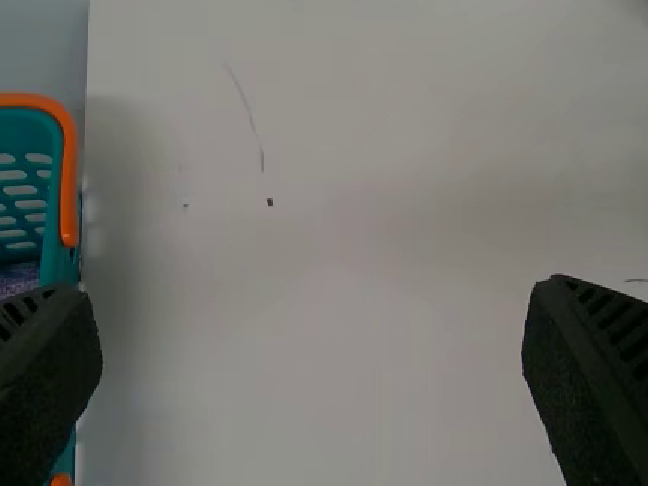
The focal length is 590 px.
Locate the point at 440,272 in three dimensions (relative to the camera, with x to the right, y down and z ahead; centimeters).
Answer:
(7.7, 1.9, 38.4)

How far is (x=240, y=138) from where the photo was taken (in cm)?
43.2

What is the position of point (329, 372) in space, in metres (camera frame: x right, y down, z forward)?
(0.004, 0.079, 0.357)

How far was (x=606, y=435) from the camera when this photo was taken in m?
0.078

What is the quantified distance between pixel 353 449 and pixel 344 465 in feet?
0.034

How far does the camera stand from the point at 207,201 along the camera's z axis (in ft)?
1.344

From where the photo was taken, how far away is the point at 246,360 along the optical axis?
0.361 m

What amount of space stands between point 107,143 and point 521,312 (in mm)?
314

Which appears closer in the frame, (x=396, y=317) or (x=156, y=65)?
(x=396, y=317)

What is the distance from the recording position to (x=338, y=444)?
338mm

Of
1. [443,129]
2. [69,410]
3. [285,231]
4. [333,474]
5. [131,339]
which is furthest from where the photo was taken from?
[443,129]

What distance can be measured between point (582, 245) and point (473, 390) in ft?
0.425

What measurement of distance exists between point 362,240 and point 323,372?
0.304 ft

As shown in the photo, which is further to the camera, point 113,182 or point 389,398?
point 113,182

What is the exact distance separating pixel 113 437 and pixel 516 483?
0.766 feet

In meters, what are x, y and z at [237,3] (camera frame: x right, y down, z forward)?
(-0.071, -0.199, 0.489)

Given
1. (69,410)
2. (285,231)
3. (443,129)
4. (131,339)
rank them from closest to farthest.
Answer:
1. (69,410)
2. (131,339)
3. (285,231)
4. (443,129)

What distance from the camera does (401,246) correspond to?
1.288 ft

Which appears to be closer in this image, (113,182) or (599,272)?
(599,272)

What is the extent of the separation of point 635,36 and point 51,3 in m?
0.488

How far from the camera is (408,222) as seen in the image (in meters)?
0.400

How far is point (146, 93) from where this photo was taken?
451mm

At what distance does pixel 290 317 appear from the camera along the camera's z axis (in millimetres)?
372
